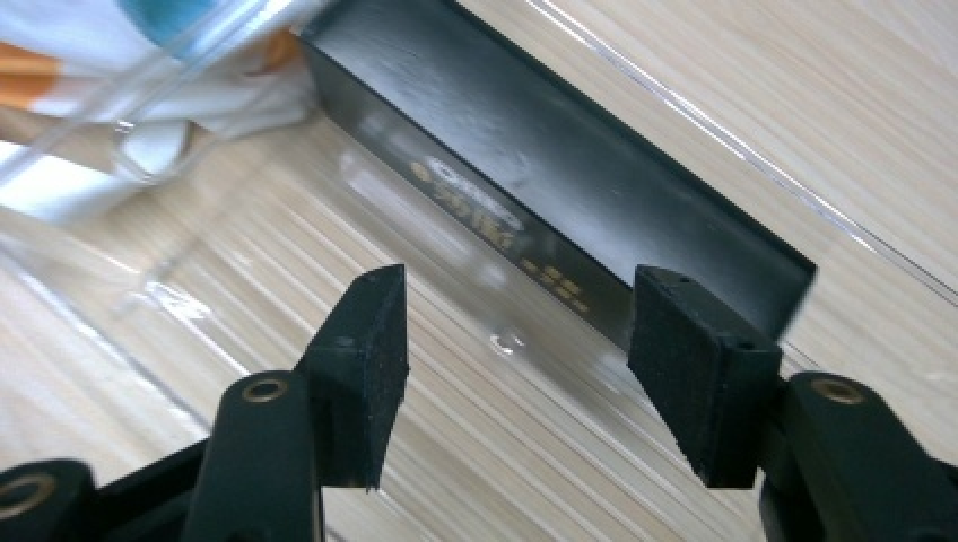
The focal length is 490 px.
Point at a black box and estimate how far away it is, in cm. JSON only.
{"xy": [563, 188], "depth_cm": 15.8}
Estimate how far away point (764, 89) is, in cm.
25.4
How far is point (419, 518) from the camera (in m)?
0.180
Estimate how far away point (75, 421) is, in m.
0.177
